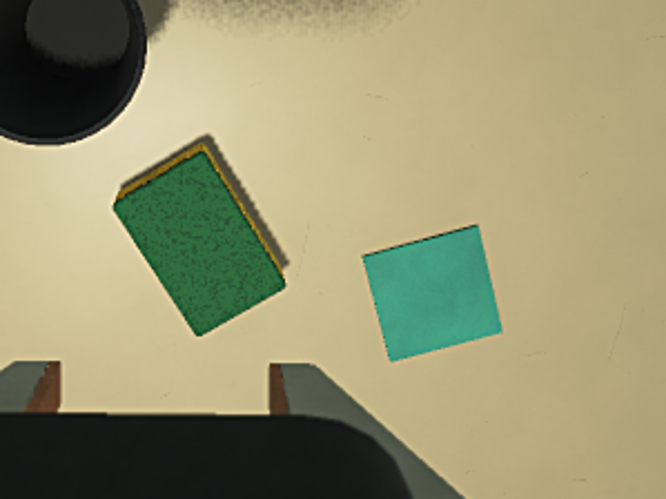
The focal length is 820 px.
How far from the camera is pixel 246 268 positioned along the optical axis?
1.431 ft

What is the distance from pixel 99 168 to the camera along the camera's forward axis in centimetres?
43.4

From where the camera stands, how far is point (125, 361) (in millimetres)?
473

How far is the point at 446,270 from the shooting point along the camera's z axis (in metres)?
0.480

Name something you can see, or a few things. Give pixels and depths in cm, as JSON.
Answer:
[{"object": "sponge", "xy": [199, 239], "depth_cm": 42.7}, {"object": "cup", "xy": [41, 41], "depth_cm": 40.3}, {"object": "tile", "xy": [433, 292], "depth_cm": 48.3}]

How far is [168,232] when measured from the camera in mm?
423

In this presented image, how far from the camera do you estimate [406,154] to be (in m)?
0.458

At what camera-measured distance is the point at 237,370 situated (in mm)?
485
